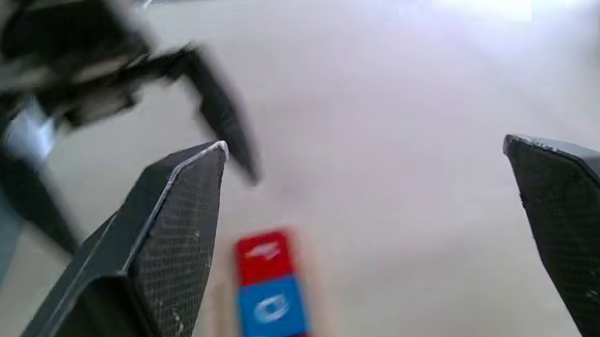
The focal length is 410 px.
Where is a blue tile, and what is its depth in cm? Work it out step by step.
Position in the image: (271, 305)
Edges: (241, 318), (302, 304)
Size in pixels = sqrt((302 - 241)^2 + (318 - 304)^2) = 63 px
Actual size ≈ 3.1 cm
Depth = focal length * actual size / size in pixels = 410 * 3.1 / 63 = 20.2 cm
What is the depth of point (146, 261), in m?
0.060
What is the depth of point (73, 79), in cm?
15.7
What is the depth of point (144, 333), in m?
0.061
